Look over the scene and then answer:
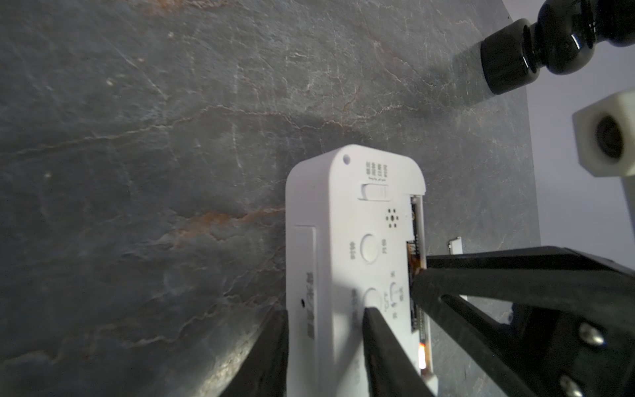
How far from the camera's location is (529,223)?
1.442 ft

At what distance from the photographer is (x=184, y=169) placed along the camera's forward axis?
103mm

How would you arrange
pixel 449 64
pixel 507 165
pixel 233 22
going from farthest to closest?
1. pixel 507 165
2. pixel 449 64
3. pixel 233 22

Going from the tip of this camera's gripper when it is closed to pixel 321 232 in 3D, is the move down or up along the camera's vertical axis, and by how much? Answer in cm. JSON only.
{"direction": "up", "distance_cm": 3.6}

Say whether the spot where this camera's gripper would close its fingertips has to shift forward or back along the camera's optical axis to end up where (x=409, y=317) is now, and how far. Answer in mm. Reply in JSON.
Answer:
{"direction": "forward", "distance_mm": 20}

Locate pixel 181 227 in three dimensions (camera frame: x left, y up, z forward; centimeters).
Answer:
(6.2, -1.3, 10.0)

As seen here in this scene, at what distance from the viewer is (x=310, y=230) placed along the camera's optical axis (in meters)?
0.103

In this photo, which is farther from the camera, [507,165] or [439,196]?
[507,165]

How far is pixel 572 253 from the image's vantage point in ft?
0.335

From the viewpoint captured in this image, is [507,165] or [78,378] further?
[507,165]

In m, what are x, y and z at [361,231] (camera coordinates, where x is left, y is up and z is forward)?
(-0.019, -0.015, 0.102)

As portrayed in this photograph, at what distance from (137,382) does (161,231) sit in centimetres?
5.5

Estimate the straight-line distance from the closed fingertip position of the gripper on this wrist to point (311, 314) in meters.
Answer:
0.005

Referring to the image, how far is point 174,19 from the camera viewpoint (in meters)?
0.106

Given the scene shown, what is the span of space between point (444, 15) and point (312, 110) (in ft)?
0.887

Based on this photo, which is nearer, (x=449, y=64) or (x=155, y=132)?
(x=155, y=132)

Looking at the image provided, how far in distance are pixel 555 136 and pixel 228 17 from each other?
2.236 feet

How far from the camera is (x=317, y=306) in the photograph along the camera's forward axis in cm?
9.4

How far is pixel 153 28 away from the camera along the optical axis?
100mm

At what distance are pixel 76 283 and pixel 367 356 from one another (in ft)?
0.361

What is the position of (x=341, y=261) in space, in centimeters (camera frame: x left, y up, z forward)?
(-0.9, -2.6, 9.3)

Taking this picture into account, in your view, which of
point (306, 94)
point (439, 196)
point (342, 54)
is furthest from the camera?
point (439, 196)

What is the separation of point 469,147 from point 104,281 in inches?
14.22

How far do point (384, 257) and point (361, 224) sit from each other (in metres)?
0.021

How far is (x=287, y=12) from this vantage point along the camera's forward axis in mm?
144

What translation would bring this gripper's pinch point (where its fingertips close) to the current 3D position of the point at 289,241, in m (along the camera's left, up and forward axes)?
(0.016, 0.028, 0.024)

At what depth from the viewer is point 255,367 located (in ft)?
0.209
